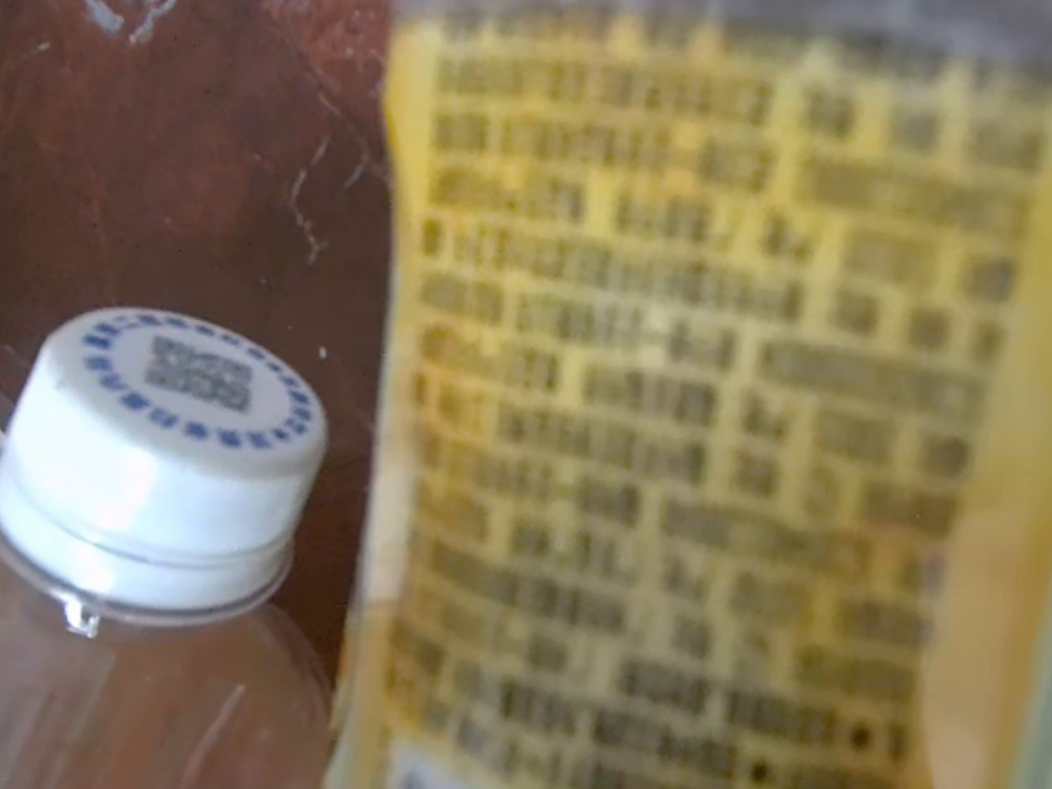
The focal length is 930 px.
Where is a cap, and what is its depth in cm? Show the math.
Pixel: (152, 476)
Edges: (111, 601), (203, 323)
Size in the image = sqrt((203 - 111)**2 + (601 - 323)**2) = 293 px
Real size ~ 3.2 cm
Distance = focal length * real size / size in the image = 930 * 3.2 / 293 = 10.2 cm
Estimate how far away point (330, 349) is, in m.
0.14
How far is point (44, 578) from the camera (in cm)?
9.4
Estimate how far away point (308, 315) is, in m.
0.14
